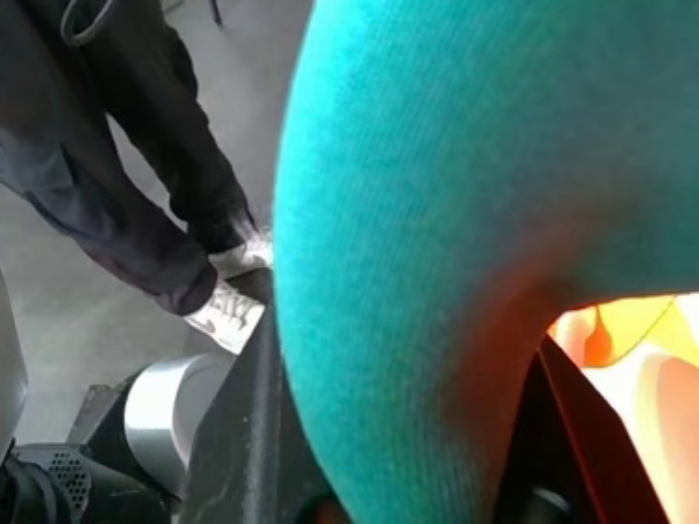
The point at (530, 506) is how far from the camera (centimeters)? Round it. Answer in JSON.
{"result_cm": 6}
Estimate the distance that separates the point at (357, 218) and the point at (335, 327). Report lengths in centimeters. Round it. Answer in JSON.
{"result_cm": 1}
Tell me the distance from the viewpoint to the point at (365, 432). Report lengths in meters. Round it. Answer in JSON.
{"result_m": 0.06}
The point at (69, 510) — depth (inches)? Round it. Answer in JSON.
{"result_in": 11}
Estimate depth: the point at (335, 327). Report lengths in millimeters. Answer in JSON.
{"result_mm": 58}
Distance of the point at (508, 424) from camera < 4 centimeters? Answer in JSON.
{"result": false}
